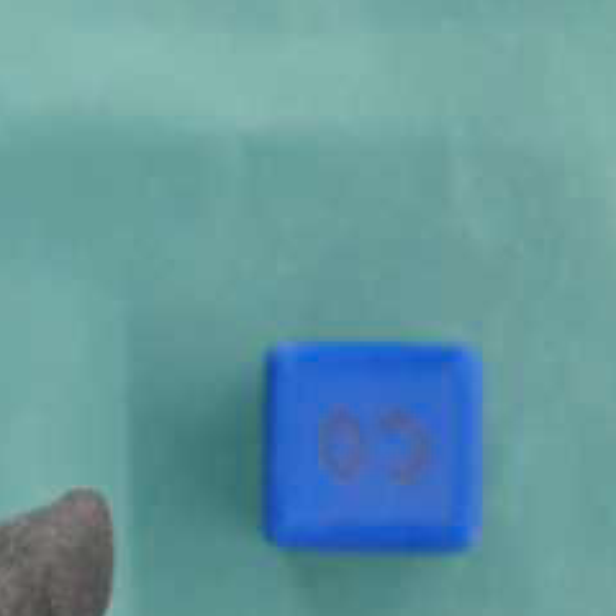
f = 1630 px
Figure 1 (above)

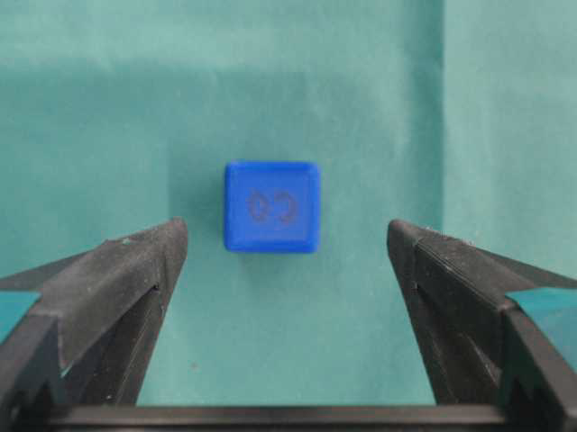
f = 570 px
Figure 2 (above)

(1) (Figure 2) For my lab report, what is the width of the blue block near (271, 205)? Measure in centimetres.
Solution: Probably around 4.0 cm.
